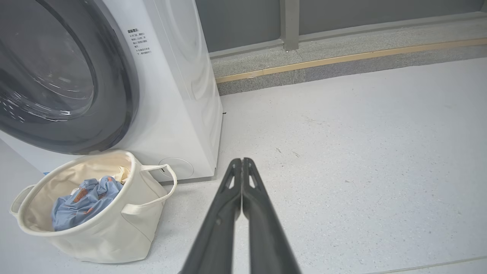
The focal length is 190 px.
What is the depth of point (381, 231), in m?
0.45
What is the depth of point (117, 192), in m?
0.48
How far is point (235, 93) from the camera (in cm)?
114.1
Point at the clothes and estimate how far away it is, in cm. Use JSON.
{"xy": [81, 203], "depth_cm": 42.8}
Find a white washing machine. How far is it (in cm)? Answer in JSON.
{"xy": [179, 113], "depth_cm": 47.7}
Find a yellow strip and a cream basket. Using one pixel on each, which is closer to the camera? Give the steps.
Yellow strip: pixel (342, 58), depth ≈ 101.9 cm
Cream basket: pixel (106, 235), depth ≈ 39.5 cm
Compare the depths: 39.5 < 101.9
Closer to the camera: cream basket
